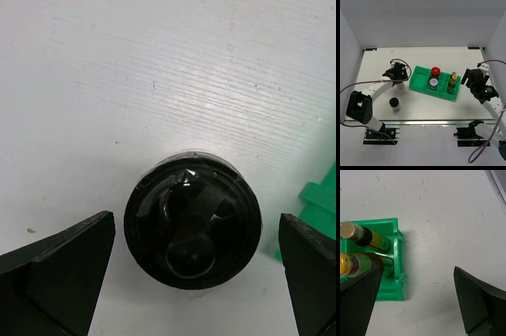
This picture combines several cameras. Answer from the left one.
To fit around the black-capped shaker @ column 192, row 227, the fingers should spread 6 cm.
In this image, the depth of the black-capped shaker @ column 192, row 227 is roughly 11 cm.
